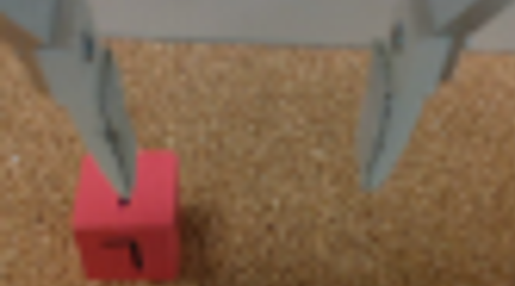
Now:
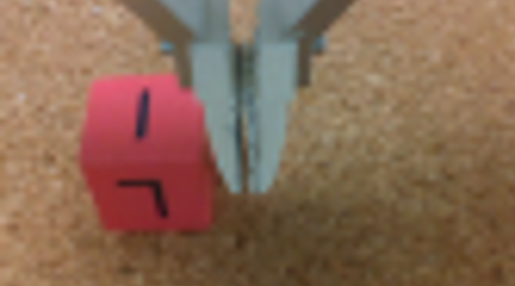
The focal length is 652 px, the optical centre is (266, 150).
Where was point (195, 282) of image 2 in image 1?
out of view
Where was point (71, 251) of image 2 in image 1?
out of view
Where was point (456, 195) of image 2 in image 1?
[378, 254]
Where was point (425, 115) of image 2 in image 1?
[356, 185]
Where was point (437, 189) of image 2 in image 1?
[363, 249]
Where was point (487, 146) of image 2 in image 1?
[405, 213]
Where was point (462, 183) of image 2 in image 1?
[384, 244]
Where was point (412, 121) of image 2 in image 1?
[346, 190]
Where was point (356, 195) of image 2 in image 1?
[298, 253]
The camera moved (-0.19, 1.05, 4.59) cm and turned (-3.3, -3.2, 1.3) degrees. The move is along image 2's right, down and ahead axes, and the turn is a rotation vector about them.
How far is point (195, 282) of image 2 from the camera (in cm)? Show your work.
In image 1: out of view, so can't triangulate
Depth by eye: about 19.4 cm
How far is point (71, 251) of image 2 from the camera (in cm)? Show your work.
In image 1: out of view, so can't triangulate
Depth by eye: about 20.2 cm
